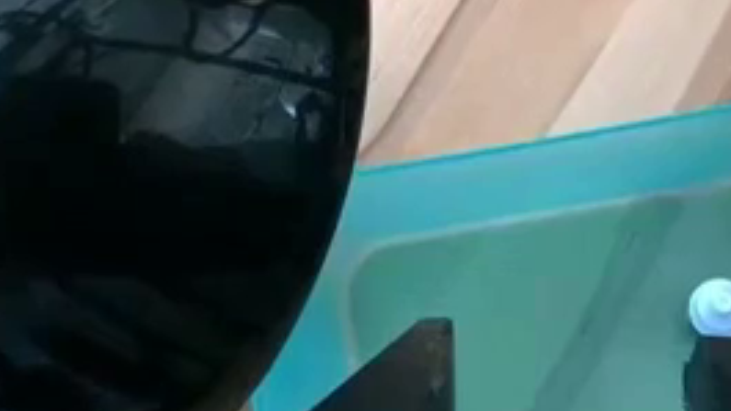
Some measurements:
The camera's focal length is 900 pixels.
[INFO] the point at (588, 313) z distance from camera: 294 mm
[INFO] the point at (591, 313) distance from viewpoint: 294 mm
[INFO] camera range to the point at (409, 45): 336 mm
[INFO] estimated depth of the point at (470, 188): 305 mm
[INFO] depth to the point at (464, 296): 309 mm
